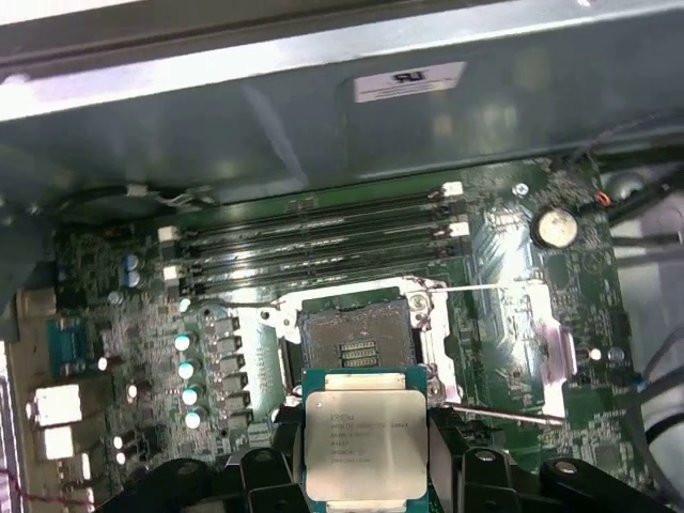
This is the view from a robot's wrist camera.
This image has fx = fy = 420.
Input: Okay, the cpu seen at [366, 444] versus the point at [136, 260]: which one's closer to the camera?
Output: the cpu seen at [366, 444]
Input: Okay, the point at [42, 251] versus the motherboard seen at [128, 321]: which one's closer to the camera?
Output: the point at [42, 251]
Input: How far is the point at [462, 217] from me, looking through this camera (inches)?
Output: about 8.5 inches
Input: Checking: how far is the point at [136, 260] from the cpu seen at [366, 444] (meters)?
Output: about 0.160 meters
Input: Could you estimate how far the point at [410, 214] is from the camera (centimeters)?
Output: about 22.7 centimeters
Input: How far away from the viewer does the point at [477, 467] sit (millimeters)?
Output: about 103 millimeters
